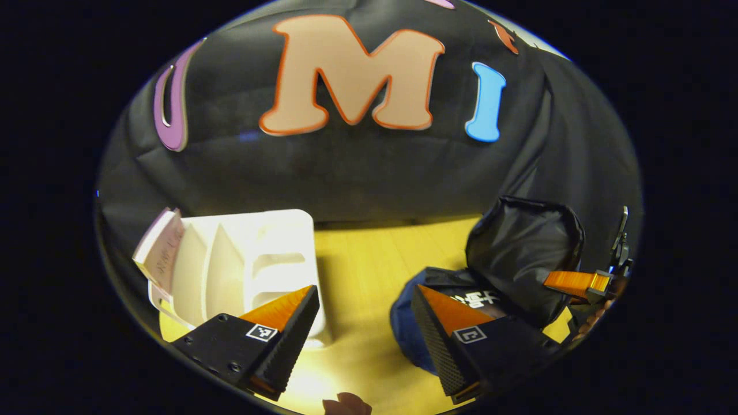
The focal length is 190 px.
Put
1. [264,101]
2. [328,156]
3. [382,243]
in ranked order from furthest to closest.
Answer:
[382,243]
[328,156]
[264,101]

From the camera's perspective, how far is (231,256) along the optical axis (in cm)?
30.3

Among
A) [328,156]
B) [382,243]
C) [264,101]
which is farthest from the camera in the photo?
[382,243]

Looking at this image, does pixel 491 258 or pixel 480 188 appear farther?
pixel 480 188

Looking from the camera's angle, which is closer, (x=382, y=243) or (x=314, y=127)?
(x=314, y=127)

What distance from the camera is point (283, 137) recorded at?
0.32 m

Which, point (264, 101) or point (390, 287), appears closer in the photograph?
point (264, 101)

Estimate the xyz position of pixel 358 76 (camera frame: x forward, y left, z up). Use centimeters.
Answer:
(26.0, 2.7, 28.3)

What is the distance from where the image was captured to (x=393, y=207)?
552mm

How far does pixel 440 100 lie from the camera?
1.109ft

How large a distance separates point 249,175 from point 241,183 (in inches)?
1.43

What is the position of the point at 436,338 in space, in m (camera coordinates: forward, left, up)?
(0.070, -0.033, -0.075)

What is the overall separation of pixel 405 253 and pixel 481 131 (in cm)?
46.6

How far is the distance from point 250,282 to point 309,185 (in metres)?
0.29

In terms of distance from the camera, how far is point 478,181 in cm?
54.3

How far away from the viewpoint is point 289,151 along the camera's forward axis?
0.35 m

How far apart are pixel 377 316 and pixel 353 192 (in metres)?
0.35

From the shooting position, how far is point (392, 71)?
0.863 feet

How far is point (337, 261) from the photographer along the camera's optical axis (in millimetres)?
479

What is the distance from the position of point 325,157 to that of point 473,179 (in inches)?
17.77

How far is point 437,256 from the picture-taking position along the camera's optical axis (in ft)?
1.75

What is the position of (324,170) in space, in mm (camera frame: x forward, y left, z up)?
(415, 111, 106)

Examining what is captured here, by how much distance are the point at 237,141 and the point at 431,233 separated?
2.134ft
